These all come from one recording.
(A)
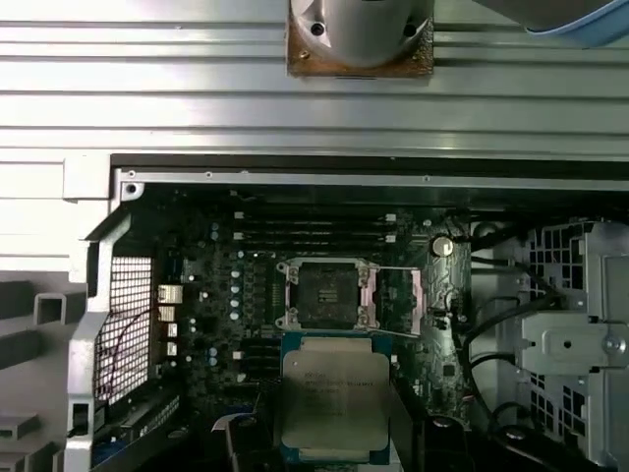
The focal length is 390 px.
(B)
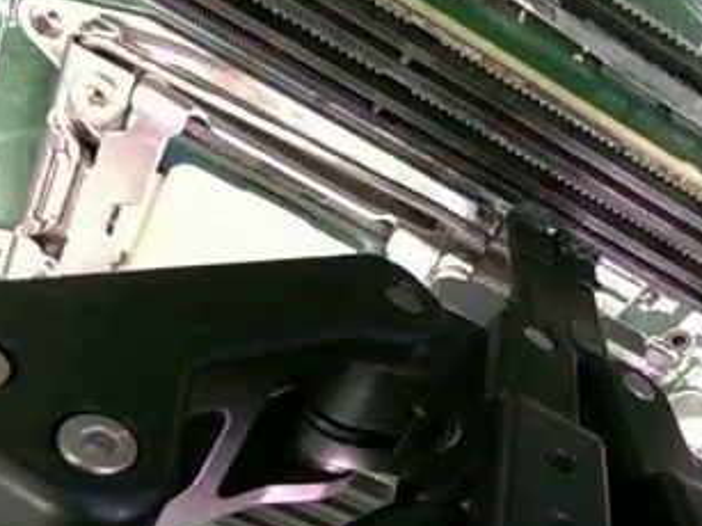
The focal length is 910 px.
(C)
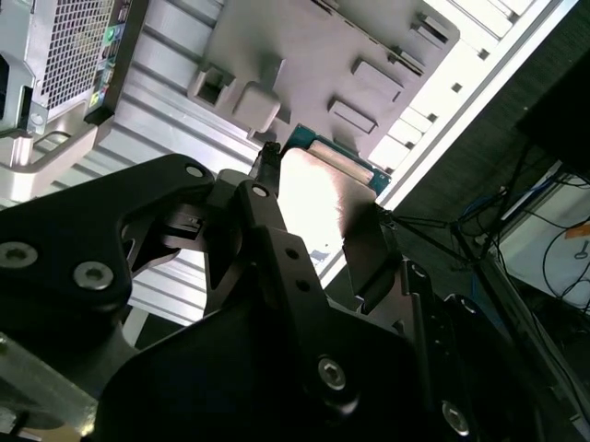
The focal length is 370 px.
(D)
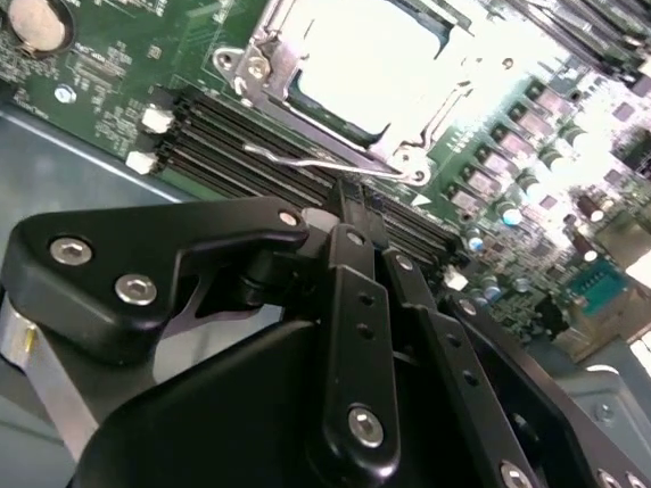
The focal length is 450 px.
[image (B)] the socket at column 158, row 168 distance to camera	6.5 inches.
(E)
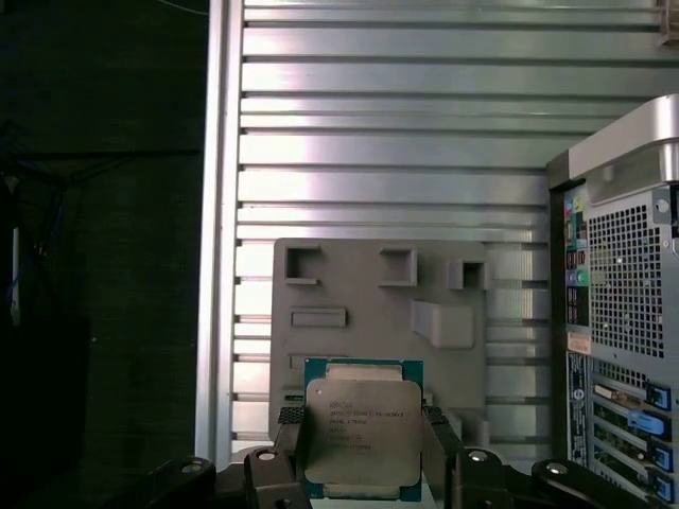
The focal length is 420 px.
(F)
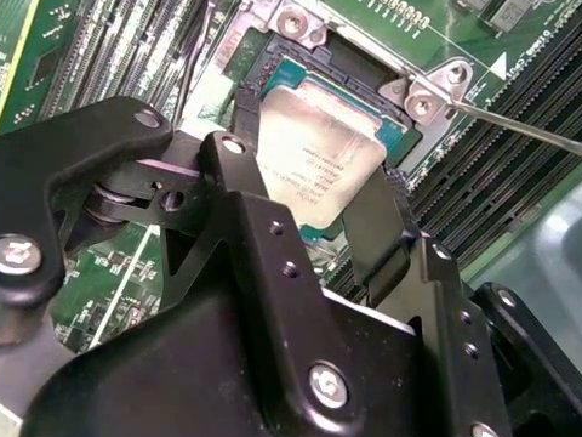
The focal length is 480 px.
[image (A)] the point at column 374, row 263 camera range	15.4 inches.
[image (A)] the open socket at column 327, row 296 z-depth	15.3 inches.
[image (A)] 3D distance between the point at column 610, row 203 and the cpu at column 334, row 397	11.7 inches.
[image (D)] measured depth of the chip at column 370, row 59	6.5 inches.
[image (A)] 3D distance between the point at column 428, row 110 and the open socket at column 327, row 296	9.0 inches.
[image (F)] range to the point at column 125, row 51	5.4 inches.
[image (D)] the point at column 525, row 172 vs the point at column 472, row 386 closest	The point at column 472, row 386.
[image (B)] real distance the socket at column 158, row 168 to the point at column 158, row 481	3.9 inches.
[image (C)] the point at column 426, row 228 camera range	56.1 inches.
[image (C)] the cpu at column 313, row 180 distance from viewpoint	5.6 inches.
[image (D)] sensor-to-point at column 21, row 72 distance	7.0 inches.
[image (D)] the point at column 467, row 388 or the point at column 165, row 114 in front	The point at column 467, row 388.
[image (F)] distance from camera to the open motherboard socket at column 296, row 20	5.1 inches.
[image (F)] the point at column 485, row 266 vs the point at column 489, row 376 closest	The point at column 489, row 376.
